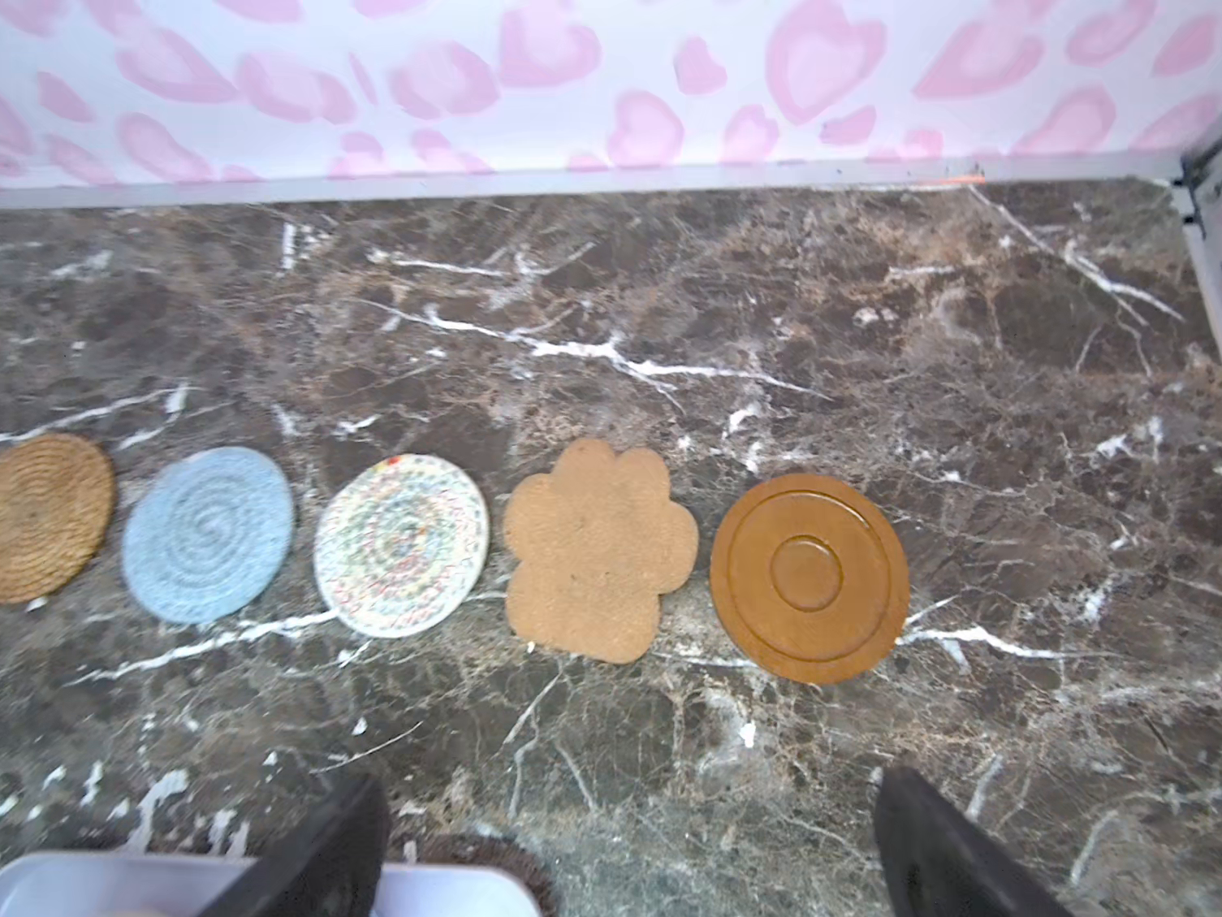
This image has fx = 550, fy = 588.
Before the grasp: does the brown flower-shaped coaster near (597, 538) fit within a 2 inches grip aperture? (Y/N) N.
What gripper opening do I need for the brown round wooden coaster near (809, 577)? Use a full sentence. In reality, the brown round wooden coaster near (809, 577) is 4.3 inches wide.
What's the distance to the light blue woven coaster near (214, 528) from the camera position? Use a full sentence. Along the camera's viewing axis, the light blue woven coaster near (214, 528) is 13.5 inches out.
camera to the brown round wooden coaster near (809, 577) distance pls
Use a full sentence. The z-distance from the camera to the brown round wooden coaster near (809, 577) is 12.1 inches.
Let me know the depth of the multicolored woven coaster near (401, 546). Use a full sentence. The image puts the multicolored woven coaster near (401, 546) at a depth of 13.0 inches.
